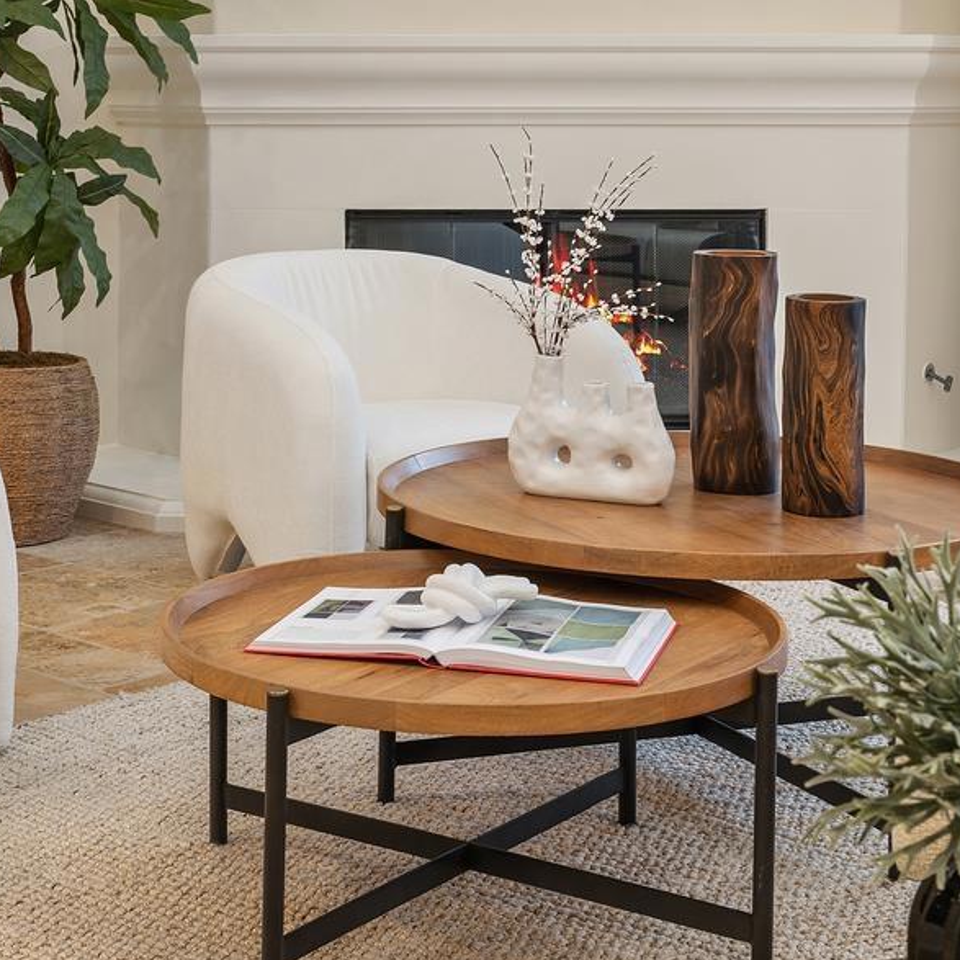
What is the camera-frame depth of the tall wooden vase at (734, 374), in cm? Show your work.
Edges: (732, 249), (735, 496)
Real span across the view ≈ 40.9 cm
Span in the image = √((735 − 732)² + (496 − 249)²) = 247 px
Focal length ≈ 2130 px
Distance = focal length × real span / span in the image = 2130 × 40.9 / 247 = 352.7 cm
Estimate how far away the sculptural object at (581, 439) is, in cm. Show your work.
Edges: (507, 448), (674, 448)
Real span across the view ≈ 27.1 cm
Span in the image = 674 − 507 = 167 px
Distance = focal length × real span / span in the image = 2130 × 27.1 / 167 = 345.6 cm
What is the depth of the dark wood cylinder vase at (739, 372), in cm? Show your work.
Edges: (733, 249), (733, 496)
Real span across the view ≈ 40.9 cm
Span in the image = 496 − 249 = 247 px
Distance = focal length × real span / span in the image = 2130 × 40.9 / 247 = 352.7 cm
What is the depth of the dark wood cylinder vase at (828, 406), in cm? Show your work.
Edges: (824, 293), (823, 518)
Real span across the view ≈ 35.2 cm
Span in the image = √((824 − 823)² + (518 − 293)²) = 225 px
Distance = focal length × real span / span in the image = 2130 × 35.2 / 225 = 333.2 cm
